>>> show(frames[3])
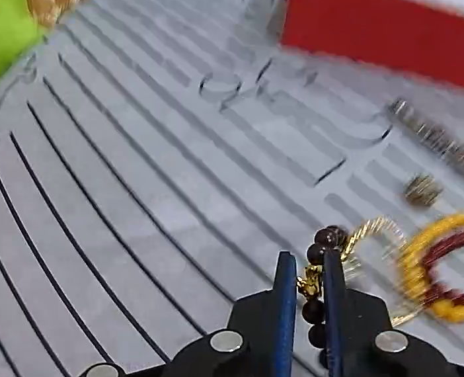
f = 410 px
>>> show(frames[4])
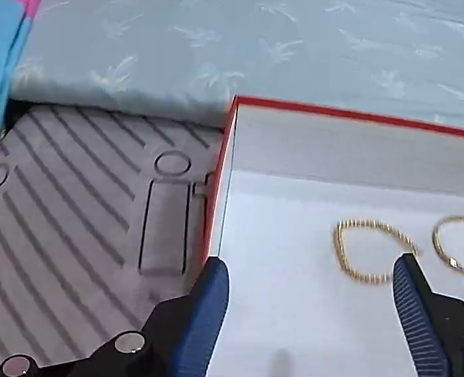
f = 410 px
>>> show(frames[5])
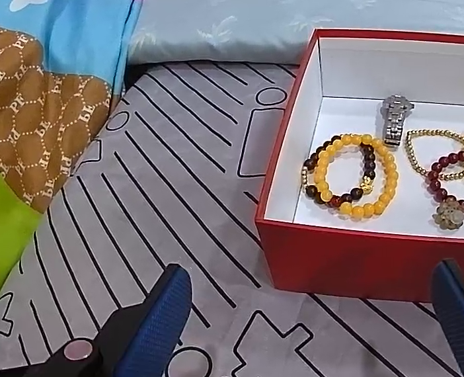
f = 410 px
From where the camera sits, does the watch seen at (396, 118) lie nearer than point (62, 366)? nope
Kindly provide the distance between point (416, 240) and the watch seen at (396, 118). 5.7 inches
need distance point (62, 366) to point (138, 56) 14.5 inches
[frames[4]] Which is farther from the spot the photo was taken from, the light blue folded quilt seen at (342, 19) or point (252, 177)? the light blue folded quilt seen at (342, 19)
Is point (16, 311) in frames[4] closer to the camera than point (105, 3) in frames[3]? yep
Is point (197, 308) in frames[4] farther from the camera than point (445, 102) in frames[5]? nope
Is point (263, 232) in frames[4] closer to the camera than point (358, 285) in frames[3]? nope
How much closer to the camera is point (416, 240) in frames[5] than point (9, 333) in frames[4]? 1.7 inches
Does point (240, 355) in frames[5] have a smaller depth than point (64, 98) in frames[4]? yep
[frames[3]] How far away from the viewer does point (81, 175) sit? 7.9 inches
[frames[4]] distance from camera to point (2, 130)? 12.5 inches
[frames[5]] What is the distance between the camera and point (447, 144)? 10.4 inches
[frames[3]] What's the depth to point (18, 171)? 7.8 inches
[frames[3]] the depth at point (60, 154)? 8.2 inches
